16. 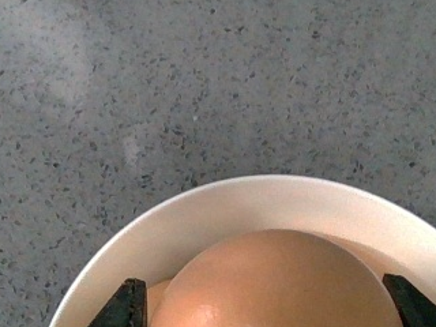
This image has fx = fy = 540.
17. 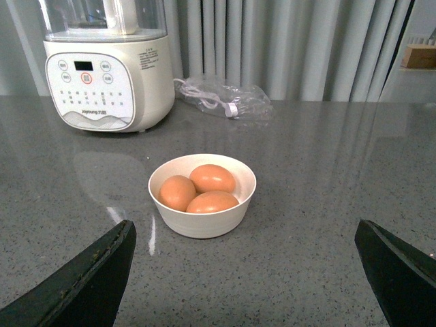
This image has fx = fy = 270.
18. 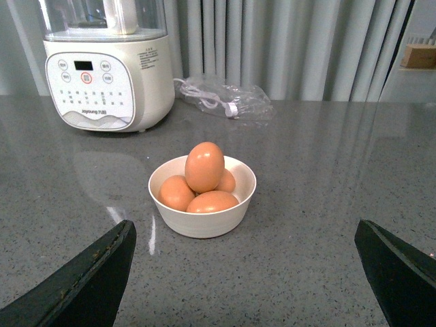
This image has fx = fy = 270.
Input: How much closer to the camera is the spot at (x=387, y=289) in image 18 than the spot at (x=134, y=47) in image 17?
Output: 351 mm
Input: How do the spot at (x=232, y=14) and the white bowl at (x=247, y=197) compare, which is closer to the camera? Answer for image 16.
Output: the white bowl at (x=247, y=197)
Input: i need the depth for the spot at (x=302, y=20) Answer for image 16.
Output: 260 mm
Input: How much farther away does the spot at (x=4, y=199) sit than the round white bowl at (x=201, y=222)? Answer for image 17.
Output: 87 mm
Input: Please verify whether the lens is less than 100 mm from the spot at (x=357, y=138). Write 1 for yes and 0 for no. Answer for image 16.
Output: 0
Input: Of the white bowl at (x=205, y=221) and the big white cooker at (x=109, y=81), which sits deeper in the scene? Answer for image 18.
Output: the big white cooker
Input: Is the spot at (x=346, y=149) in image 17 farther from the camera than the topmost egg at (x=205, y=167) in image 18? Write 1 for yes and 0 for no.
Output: 1
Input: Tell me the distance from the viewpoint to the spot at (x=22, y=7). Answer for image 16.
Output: 269 mm
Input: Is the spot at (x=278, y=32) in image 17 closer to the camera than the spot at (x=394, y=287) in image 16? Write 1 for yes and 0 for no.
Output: 0
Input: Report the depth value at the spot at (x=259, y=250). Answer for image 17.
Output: 274 mm
